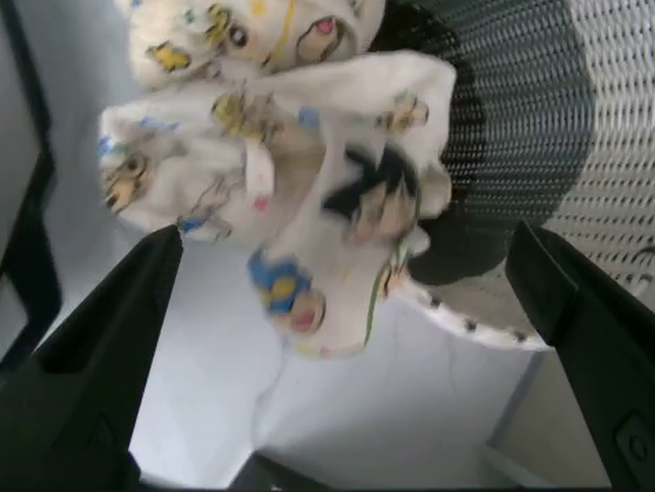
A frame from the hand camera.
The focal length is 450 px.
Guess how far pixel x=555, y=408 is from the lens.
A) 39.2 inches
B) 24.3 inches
A

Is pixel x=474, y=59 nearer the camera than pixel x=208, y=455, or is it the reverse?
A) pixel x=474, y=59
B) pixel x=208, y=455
A

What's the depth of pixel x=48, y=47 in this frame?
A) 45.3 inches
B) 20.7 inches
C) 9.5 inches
B

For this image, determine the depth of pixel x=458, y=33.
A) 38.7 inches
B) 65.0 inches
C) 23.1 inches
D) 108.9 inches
C

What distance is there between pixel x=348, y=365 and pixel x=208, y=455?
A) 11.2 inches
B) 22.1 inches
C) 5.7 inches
A

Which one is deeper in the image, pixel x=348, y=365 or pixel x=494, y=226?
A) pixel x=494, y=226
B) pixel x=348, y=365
B

